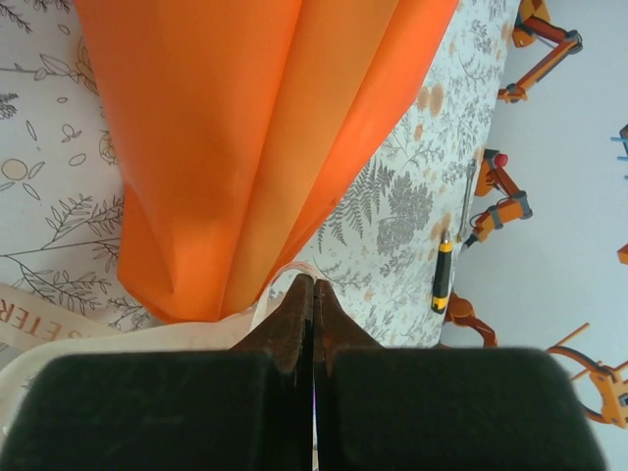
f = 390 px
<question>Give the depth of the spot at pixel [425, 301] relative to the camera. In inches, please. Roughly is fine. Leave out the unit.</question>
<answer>25</answer>
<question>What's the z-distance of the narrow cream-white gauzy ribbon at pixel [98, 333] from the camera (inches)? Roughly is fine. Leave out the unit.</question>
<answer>8</answer>
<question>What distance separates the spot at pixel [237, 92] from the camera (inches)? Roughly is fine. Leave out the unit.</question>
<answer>5</answer>
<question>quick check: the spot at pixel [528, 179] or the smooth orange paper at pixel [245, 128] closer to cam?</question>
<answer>smooth orange paper at pixel [245, 128]</answer>
